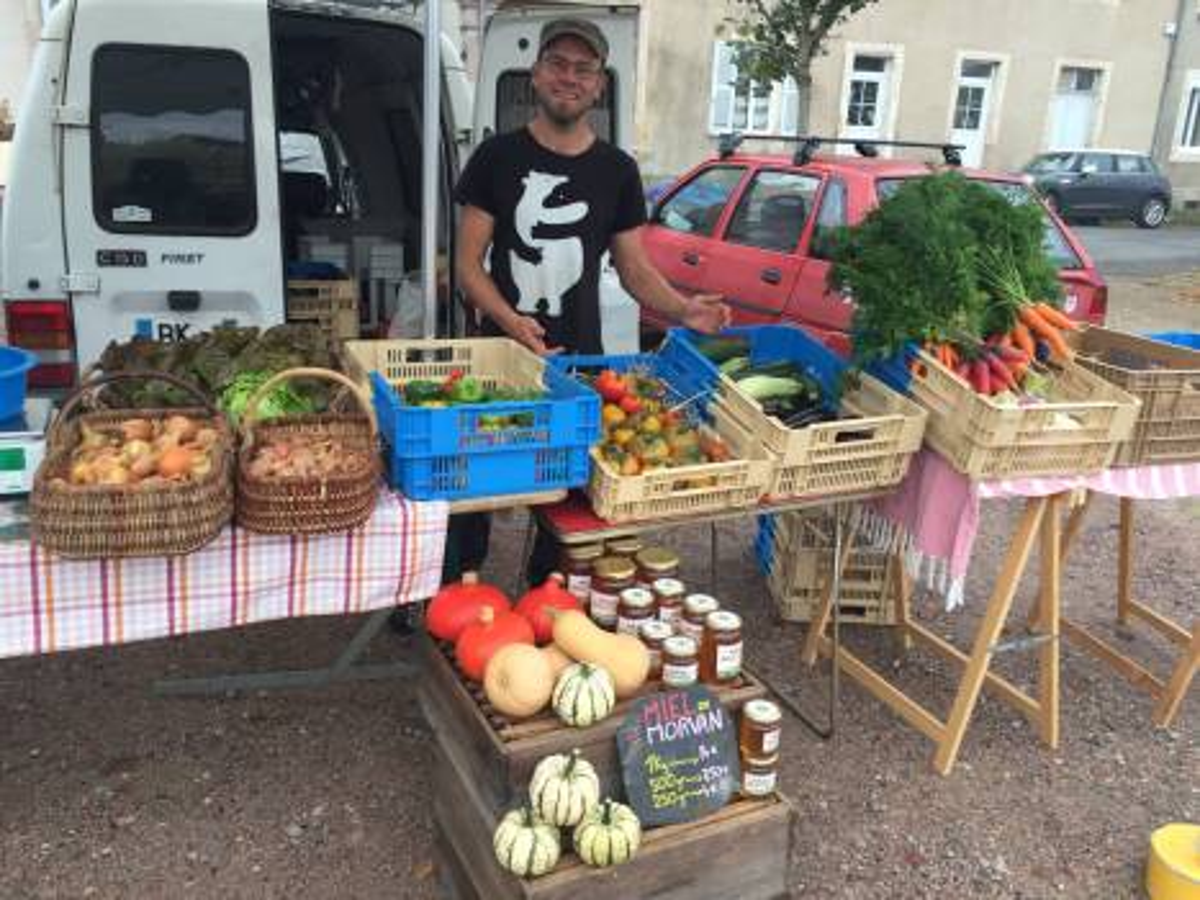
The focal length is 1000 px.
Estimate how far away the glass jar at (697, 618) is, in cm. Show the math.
Edge pixels: (707, 594), (685, 635)
True size: about 12.1 cm
Size in the image = sqrt((707 - 685)^2 + (635 - 594)^2) = 47 px
Depth = focal length * true size / size in the image = 1000 * 12.1 / 47 = 257.4 cm
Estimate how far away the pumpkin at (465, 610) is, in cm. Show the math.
Edge pixels: (427, 630), (500, 589)
True size: about 21.8 cm
Size in the image = sqrt((500 - 427)^2 + (630 - 589)^2) = 84 px
Depth = focal length * true size / size in the image = 1000 * 21.8 / 84 = 259.5 cm
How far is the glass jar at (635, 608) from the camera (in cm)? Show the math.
Edge pixels: (635, 586), (635, 635)
True size: about 12.5 cm
Size in the image = 635 - 586 = 49 px
Depth = focal length * true size / size in the image = 1000 * 12.5 / 49 = 255.1 cm
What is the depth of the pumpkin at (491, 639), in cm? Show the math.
Edge pixels: (456, 666), (524, 617)
True size: about 20.5 cm
Size in the image = sqrt((524 - 456)^2 + (666 - 617)^2) = 84 px
Depth = focal length * true size / size in the image = 1000 * 20.5 / 84 = 244.0 cm
